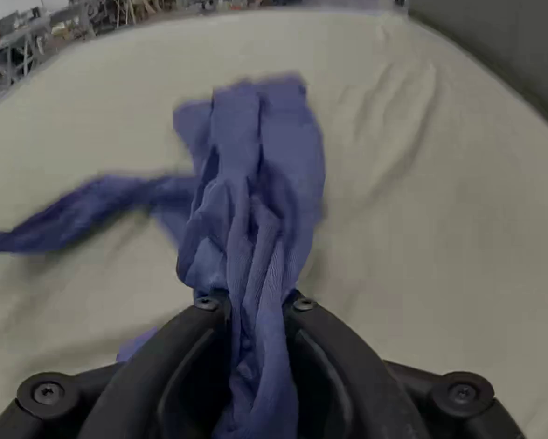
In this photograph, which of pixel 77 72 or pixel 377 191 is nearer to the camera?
pixel 377 191

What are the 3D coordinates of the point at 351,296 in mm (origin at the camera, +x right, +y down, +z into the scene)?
(68, 69, 223)

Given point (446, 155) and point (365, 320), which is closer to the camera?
point (365, 320)

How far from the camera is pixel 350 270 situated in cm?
23.8

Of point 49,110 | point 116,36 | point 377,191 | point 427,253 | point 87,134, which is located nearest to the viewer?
point 427,253

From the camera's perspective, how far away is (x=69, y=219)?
0.867 feet

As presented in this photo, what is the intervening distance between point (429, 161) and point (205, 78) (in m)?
0.456

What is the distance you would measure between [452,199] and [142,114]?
510 millimetres

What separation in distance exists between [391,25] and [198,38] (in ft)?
2.388

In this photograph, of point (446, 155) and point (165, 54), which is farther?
point (165, 54)

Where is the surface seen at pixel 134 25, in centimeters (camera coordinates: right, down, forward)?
(-243.9, -330.7, 330.6)

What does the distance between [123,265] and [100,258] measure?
0.111 feet

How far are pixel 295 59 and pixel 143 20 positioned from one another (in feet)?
15.787

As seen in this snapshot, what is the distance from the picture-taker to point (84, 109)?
0.458 m

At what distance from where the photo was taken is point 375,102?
16.07 inches

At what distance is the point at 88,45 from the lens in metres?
0.933

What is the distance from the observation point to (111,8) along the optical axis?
3.042m

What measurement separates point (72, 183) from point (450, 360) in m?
0.500

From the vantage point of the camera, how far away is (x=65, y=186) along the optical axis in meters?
0.313

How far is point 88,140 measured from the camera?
380 mm

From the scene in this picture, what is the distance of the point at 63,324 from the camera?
201 mm

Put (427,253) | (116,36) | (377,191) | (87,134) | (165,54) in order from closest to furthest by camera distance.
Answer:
(427,253), (377,191), (87,134), (165,54), (116,36)

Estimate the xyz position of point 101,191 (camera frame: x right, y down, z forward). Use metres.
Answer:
(-0.213, -0.028, 0.281)
